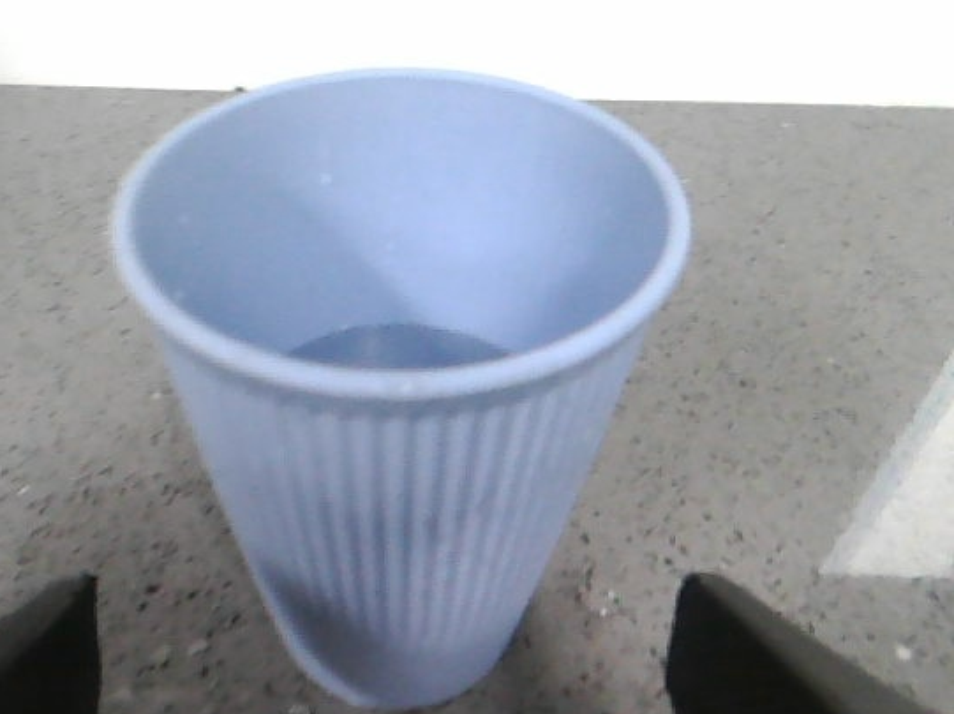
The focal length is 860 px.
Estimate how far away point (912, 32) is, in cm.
34.4
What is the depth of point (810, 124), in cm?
36.0
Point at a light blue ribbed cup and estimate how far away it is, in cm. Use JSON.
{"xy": [399, 274], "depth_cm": 16.5}
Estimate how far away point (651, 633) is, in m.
0.195
